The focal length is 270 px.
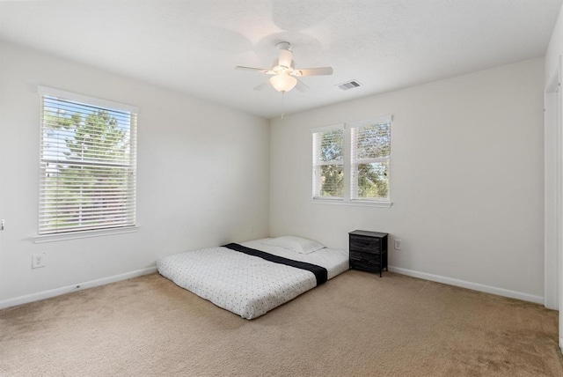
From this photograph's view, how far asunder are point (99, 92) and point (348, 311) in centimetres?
365

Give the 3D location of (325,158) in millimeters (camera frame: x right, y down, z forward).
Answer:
(749, -497, 4477)

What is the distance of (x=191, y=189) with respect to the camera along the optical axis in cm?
403

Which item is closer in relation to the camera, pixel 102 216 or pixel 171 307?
pixel 171 307

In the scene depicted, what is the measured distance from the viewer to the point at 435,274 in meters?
3.36

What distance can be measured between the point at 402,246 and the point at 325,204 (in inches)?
52.5

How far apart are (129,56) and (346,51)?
224cm

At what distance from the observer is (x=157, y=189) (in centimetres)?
365

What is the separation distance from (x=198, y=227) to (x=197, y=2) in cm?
301

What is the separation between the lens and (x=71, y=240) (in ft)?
9.60

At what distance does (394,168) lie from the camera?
3.71 metres

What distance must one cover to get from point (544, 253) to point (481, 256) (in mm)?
525

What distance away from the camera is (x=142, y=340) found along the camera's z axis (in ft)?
6.75

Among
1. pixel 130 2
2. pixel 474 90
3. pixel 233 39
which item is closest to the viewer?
pixel 130 2

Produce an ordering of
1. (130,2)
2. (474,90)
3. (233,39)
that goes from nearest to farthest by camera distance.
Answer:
1. (130,2)
2. (233,39)
3. (474,90)

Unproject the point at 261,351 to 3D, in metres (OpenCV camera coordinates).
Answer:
(-0.14, 1.19, 1.93)

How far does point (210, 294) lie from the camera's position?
2.74m

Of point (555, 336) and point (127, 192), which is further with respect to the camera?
point (127, 192)

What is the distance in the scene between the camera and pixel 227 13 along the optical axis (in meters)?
2.07

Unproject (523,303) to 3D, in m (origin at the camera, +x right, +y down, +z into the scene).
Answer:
(2.46, 1.17, 2.70)

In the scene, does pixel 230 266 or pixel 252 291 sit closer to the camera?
pixel 252 291

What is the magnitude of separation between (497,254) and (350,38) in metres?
2.79

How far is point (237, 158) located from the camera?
4703 millimetres
